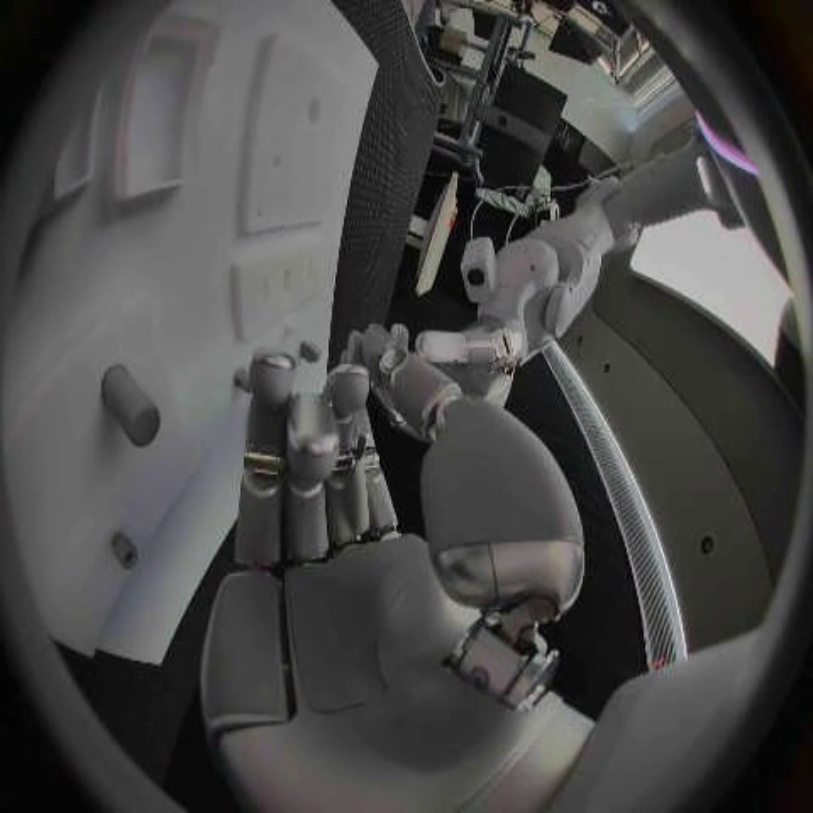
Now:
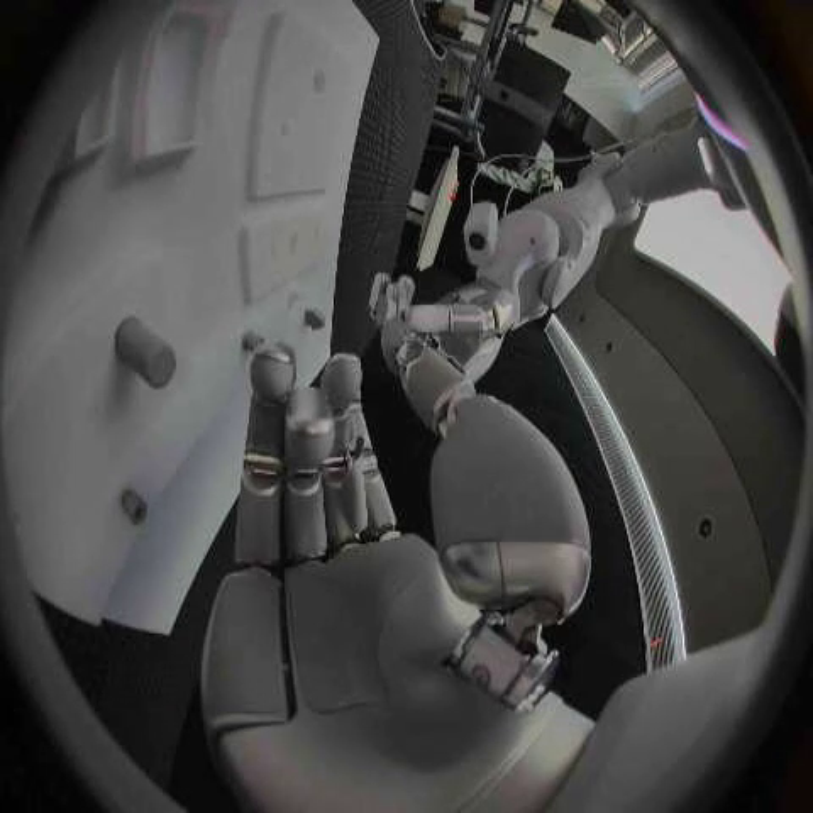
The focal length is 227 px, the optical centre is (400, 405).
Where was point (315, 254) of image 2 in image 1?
[311, 288]
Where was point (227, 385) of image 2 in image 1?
[219, 423]
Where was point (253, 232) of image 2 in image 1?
[244, 270]
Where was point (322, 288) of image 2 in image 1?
[318, 322]
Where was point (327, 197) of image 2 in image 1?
[323, 229]
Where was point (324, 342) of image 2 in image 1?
[320, 374]
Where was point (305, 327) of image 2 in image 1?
[301, 360]
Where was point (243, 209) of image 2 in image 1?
[233, 245]
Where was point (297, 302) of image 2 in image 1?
[292, 336]
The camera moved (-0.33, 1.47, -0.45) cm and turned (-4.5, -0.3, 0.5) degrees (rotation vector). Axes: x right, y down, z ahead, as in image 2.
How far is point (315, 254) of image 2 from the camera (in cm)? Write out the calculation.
Match in image 1: (311, 288)
Lens distortion: too large to triangulate
Estimated depth ≈ 21.5 cm
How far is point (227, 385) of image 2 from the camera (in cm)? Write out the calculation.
Match in image 1: (219, 423)
Lens distortion: too large to triangulate
Estimated depth ≈ 15.8 cm
